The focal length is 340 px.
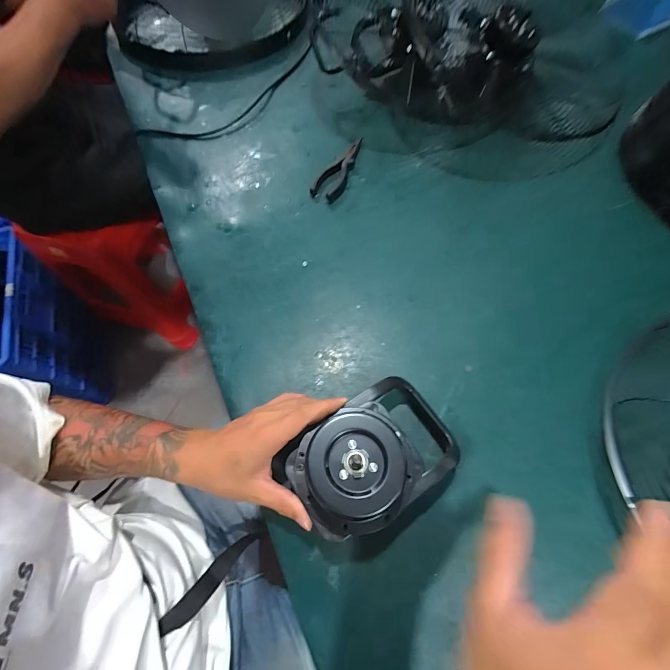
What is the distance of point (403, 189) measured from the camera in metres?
0.54

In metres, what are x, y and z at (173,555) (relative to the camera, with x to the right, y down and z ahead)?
(-0.193, 0.264, 0.403)

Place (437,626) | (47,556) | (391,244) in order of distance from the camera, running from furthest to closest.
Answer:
(391,244)
(437,626)
(47,556)

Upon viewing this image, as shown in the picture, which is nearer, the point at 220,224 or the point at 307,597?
the point at 307,597

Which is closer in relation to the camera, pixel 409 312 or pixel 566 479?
pixel 566 479

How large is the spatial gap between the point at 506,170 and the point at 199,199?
0.51m

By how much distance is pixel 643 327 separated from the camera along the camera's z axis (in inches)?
17.22

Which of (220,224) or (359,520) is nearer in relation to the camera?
(359,520)

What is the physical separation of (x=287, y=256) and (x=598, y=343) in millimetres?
433

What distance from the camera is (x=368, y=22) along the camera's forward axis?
1.955 feet

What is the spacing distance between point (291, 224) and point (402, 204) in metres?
0.18

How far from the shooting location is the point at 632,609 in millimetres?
163

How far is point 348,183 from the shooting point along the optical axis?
553mm

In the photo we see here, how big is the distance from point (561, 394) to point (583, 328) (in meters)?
0.10

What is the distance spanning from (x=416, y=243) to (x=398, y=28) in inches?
17.39

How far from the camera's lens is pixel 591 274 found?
46.9cm

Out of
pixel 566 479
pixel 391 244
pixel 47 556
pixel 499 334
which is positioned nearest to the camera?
pixel 47 556

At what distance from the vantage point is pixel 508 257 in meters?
0.48

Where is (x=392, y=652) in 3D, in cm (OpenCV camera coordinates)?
(5.3, 29.0, 30.7)

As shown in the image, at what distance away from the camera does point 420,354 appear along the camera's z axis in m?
0.43

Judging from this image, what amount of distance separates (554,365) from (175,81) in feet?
2.81

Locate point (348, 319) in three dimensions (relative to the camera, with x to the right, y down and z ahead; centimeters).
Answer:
(1.8, -2.1, 45.3)

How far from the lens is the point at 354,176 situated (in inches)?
21.97
